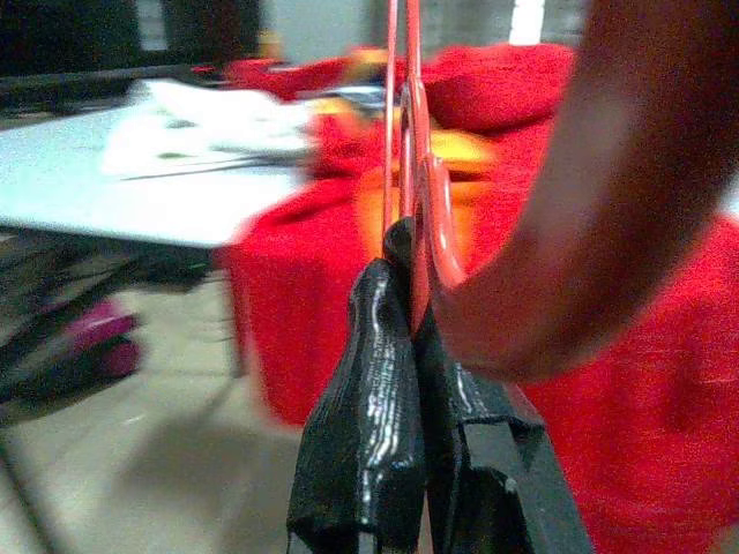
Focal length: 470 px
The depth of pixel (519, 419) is 6.2 cm.
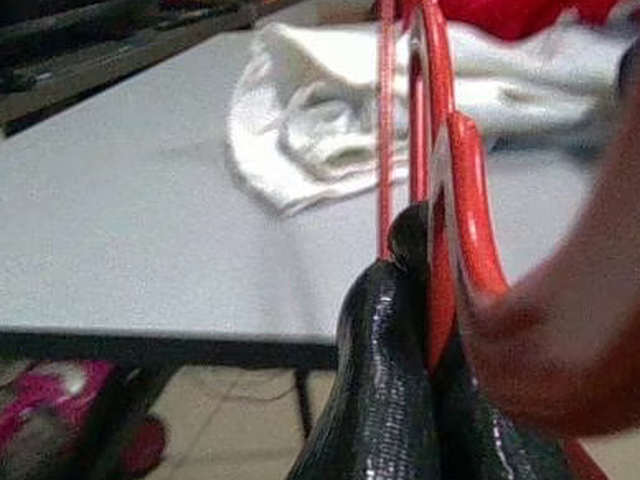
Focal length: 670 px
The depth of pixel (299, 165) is 39.1 cm.
